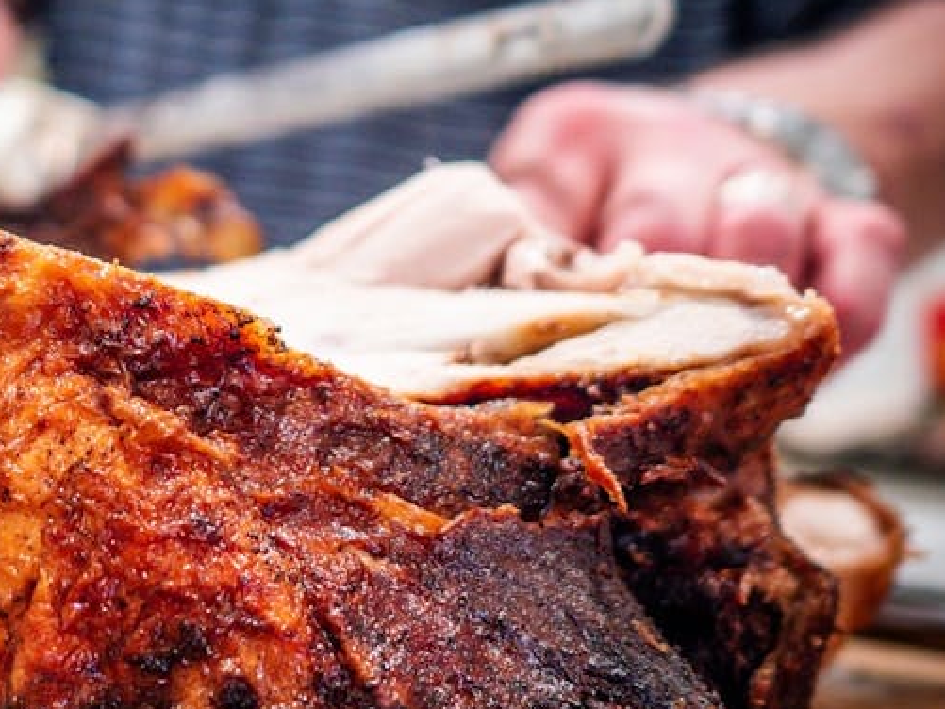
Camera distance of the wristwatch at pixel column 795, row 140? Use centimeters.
It's about 60.5 centimeters away.

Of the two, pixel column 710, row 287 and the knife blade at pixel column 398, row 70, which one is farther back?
I'd go with the knife blade at pixel column 398, row 70.

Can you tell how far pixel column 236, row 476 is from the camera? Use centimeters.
The camera is 45.6 centimeters from pixel column 236, row 476.

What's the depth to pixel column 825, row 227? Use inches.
Around 21.8 inches.

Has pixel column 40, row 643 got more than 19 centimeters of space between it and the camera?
yes

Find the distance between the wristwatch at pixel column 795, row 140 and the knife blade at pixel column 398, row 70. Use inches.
~4.5 inches

